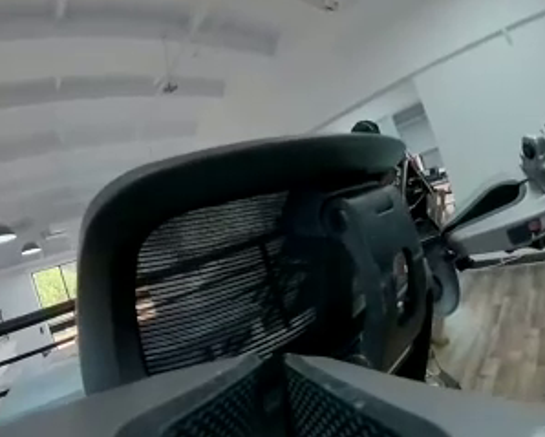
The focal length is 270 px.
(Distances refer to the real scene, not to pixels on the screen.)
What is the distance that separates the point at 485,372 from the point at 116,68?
4.92m

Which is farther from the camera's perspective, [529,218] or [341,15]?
[341,15]

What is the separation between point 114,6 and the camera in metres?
2.27

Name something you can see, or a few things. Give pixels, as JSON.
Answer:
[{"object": "backrest", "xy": [224, 282]}]

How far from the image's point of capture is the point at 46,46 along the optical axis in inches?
94.48

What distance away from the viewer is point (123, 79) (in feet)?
11.62

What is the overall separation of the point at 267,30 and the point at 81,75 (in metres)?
2.67

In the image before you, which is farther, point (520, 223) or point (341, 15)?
point (341, 15)

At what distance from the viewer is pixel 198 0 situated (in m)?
2.64

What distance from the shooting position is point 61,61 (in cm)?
271.4

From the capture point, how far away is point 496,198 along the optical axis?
0.22 meters

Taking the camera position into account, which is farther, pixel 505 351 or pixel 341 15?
pixel 341 15

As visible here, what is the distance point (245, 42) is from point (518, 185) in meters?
4.20

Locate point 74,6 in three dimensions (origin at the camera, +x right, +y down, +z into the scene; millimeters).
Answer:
(-2005, -2132, 2021)

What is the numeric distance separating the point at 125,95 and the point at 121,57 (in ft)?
2.43

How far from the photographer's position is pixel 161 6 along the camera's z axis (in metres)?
2.54

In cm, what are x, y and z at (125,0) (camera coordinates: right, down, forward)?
(-155.8, -228.8, 226.6)

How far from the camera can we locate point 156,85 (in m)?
3.91
